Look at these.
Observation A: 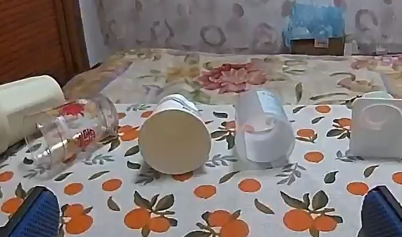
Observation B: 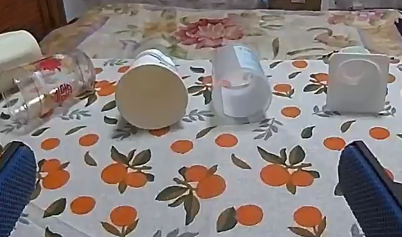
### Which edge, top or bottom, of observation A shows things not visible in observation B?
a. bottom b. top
b

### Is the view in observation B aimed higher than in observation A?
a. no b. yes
a

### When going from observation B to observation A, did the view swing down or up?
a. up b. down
a

